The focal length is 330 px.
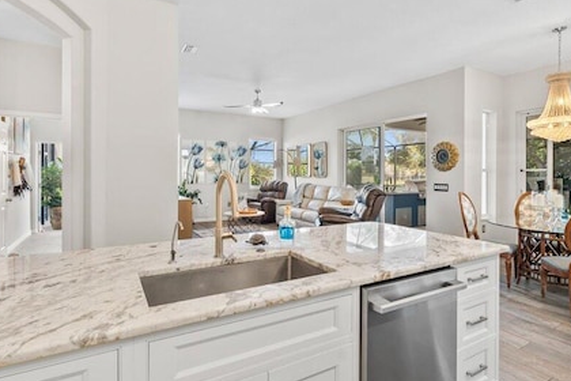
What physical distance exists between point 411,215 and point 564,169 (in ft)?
9.13

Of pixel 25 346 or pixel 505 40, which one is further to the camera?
pixel 505 40

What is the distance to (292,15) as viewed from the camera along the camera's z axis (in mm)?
3178

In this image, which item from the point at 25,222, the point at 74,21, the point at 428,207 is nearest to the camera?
the point at 74,21

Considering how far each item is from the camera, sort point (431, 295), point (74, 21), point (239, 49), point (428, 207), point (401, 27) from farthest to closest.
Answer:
point (428, 207)
point (239, 49)
point (401, 27)
point (74, 21)
point (431, 295)

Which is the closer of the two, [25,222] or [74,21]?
[74,21]

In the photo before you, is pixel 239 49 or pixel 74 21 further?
pixel 239 49

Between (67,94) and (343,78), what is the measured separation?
4007 millimetres

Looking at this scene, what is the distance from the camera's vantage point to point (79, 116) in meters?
2.54

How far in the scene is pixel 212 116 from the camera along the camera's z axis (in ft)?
27.9

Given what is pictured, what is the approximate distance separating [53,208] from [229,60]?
6.12 meters

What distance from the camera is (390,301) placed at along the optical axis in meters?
1.40

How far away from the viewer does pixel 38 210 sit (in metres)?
7.44

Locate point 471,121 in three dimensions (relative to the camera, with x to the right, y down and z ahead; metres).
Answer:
(2.69, -1.01, 4.78)

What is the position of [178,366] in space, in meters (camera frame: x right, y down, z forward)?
(-0.32, 0.53, 1.04)

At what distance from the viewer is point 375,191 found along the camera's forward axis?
5518mm

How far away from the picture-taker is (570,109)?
3.45m

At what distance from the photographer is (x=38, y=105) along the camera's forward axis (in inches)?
159

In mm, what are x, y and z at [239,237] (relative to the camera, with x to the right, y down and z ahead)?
(-277, 280, 2055)

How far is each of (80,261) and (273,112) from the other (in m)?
7.21

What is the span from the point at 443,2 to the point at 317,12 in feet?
3.70

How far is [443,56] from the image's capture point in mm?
4281

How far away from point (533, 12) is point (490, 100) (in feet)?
7.05
